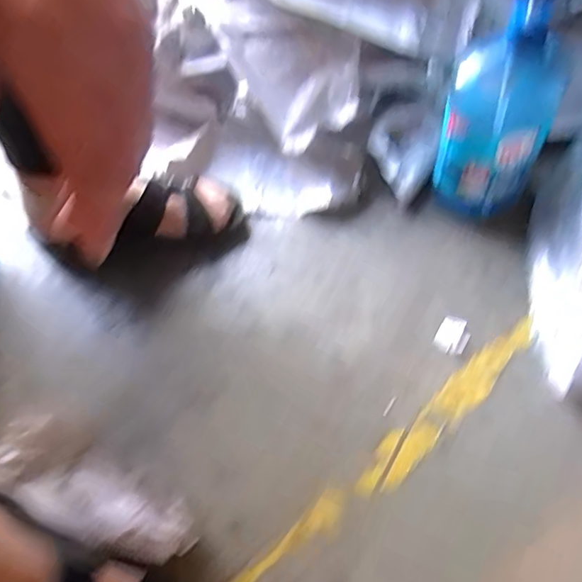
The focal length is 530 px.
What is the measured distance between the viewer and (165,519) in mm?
477

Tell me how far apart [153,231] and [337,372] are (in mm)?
259

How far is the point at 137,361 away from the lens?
0.579m

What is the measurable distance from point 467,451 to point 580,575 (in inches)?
5.28

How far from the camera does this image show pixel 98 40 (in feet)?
0.582

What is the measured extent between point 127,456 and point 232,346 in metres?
0.147

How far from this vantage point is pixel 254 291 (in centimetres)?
60.4

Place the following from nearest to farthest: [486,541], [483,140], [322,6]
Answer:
[486,541] → [483,140] → [322,6]

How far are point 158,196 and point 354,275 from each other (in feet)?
0.766

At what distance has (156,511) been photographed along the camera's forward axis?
48.0 centimetres

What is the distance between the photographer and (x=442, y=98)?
23.87 inches

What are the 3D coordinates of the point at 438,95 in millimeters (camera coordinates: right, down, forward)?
(172, -227, 608)

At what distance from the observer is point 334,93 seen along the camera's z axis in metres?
0.618

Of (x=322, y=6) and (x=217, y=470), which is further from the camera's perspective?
(x=322, y=6)

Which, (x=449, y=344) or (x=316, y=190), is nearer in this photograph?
(x=449, y=344)

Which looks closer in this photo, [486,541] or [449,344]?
[486,541]

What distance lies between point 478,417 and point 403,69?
401mm

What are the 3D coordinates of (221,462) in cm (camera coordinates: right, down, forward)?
(-6.5, 16.3, 51.0)

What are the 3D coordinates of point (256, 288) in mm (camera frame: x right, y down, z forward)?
(-37, -2, 604)

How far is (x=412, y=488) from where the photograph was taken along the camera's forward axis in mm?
490

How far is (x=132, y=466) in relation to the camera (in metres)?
0.498

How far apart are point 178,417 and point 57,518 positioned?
0.131 m

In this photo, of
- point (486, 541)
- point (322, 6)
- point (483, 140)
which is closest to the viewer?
point (486, 541)
